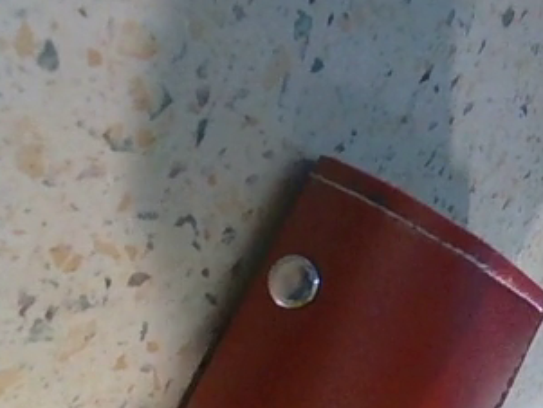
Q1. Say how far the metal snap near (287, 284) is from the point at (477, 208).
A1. About 7 cm, straight-line.

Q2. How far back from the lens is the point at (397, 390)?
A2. I'd say 9 cm.

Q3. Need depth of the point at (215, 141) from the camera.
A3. Estimated at 8 cm.

